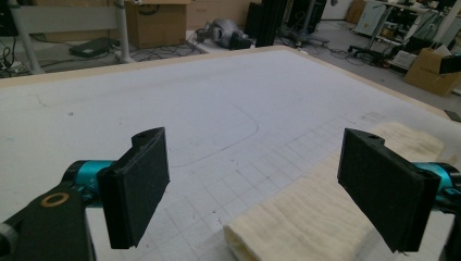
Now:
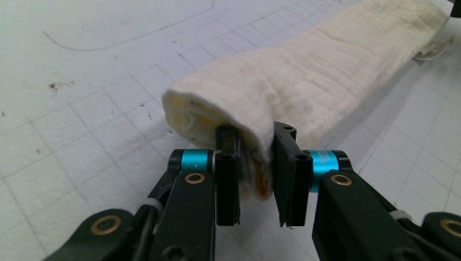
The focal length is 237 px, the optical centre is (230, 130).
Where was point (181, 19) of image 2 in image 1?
[235, 141]
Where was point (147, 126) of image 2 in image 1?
[218, 230]
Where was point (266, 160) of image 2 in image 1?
out of view
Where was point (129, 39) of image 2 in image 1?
[201, 158]
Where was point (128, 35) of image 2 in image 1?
[200, 154]
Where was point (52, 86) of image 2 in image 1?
hidden
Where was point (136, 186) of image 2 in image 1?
out of view
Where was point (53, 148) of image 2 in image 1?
[156, 244]
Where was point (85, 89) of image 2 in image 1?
[174, 198]
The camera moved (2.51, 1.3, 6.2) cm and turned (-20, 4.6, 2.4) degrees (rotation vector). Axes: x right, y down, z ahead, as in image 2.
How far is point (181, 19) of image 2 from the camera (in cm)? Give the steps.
Same point in image 1: (235, 141)
Lens distortion: small
Corrected for the turn = (235, 141) rotated by (20, -4.6, -2.4) degrees = (214, 56)
Shift in y = 56 - 19 = 37 px
Pixels from centre = 56 - 130 = -74 px
Depth = (focal length * move down - pixels from centre * move ahead) / shift = (237 * 1.3 - (-74) * 6.2) / 37 = (308.1 - (-458.8)) / 37 = 766.9 / 37 = 20.7 cm
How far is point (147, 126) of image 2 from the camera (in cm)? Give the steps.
Same point in image 1: (218, 230)
Lens distortion: small
Corrected for the turn = (218, 230) rotated by (20, -4.6, -2.4) degrees = (203, 143)
Shift in x = 203 - 147 = 56 px
Pixels from centre = 203 - 230 = -27 px
Depth = (focal length * move right - pixels from centre * move ahead) / shift = (237 * 2.51 - (-27) * 6.2) / 56 = (594.87 - (-167.4)) / 56 = 762.27 / 56 = 13.6 cm
